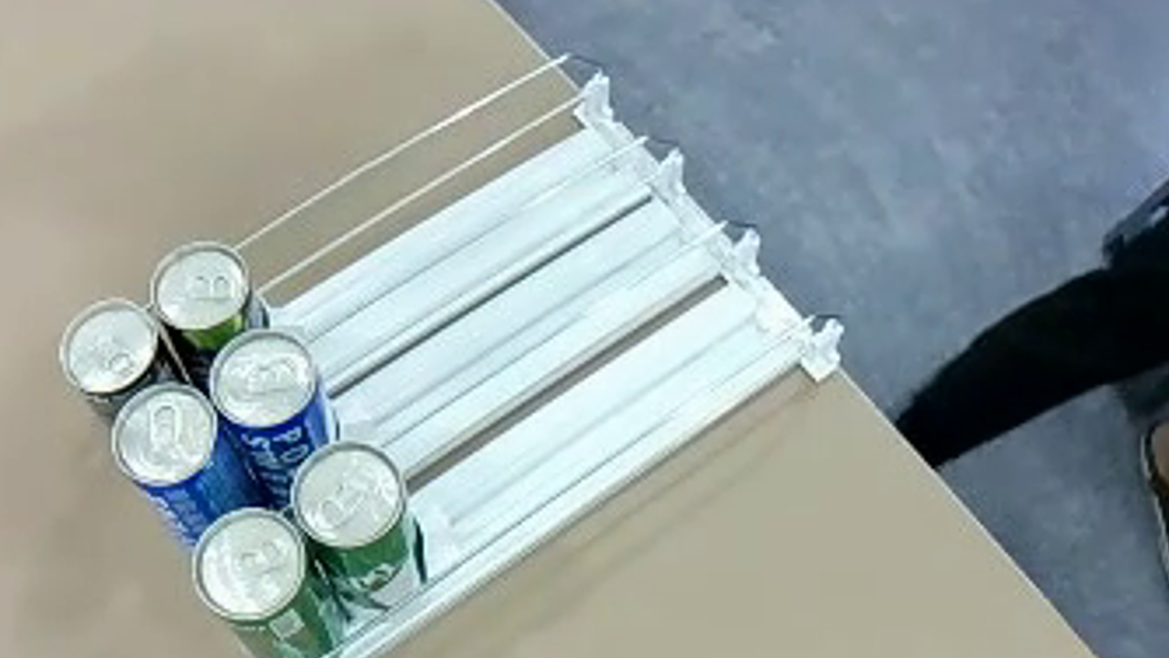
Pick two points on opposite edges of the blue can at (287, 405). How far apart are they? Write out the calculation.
Real span: about 4.6 cm
Opposite edges: (236, 437), (320, 386)
Span in pixels = sqrt((320 - 236)^2 + (437 - 386)^2) = 98 px
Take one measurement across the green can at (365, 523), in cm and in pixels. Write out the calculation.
Real span: about 4.7 cm
Opposite edges: (311, 545), (408, 506)
Span in pixels = sqrt((408 - 311)^2 + (545 - 506)^2) = 105 px
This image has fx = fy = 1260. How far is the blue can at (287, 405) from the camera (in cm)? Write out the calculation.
Distance from the camera = focal length * real span / span in pixels = 1260 * 4.6 / 98 = 59.1 cm
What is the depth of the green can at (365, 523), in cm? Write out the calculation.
Distance from the camera = focal length * real span / span in pixels = 1260 * 4.7 / 105 = 56.4 cm
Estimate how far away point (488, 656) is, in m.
0.673
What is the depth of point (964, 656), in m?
0.692
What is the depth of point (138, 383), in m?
0.592
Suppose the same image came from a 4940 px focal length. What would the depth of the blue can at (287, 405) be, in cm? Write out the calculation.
Distance from the camera = focal length * real span / span in pixels = 4940 * 4.6 / 98 = 231.9 cm
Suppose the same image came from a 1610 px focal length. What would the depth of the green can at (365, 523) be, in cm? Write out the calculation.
Distance from the camera = focal length * real span / span in pixels = 1610 * 4.7 / 105 = 72.1 cm
